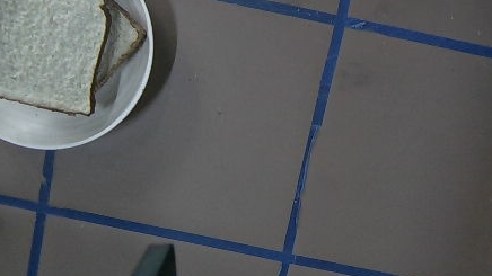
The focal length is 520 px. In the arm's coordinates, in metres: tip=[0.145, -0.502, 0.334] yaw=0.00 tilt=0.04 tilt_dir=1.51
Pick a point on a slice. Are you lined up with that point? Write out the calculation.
Slice: pixel (41, 25)
Going straight down, the gripper lands at: (306, 100)
Offset right in the picture ≈ -0.226 m
Offset up in the picture ≈ 0.077 m
Picture right, in the arm's axes = (cos(yaw), sin(yaw)) = (cos(0.00), sin(0.00)) = (1.000, 0.000)
Picture up, in the arm's axes = (-sin(yaw), cos(yaw)) = (0.000, 1.000)
Move = offset right × picture right + offset up × picture up = -0.226 × (1.000, 0.000) + 0.077 × (0.000, 1.000) = (-0.226, 0.077) m
New position = tip + move = (0.145, -0.502) + (-0.226, 0.077) = (-0.081, -0.425) m
Length of the move = √((-0.226)² + 0.077²) = 0.239 m
Lined up (within 0.02 m)? 0.239 ≥ 0.02, so no
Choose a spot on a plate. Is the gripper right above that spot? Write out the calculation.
Plate: pixel (24, 125)
Going straight down, the gripper lands at: (306, 100)
Offset right in the picture ≈ -0.266 m
Offset up in the picture ≈ -0.016 m
Picture right, in the arm's axes = (cos(yaw), sin(yaw)) = (cos(0.00), sin(0.00)) = (1.000, 0.000)
Picture up, in the arm's axes = (-sin(yaw), cos(yaw)) = (0.000, 1.000)
Move = offset right × picture right + offset up × picture up = -0.266 × (1.000, 0.000) + (-0.016) × (0.000, 1.000) = (-0.266, -0.016) m
New position = tip + move = (0.145, -0.502) + (-0.266, -0.016) = (-0.121, -0.518) m
Length of the move = √((-0.266)² + (-0.016)²) = 0.266 m
Lined up (within 0.02 m)? 0.266 ≥ 0.02, so no
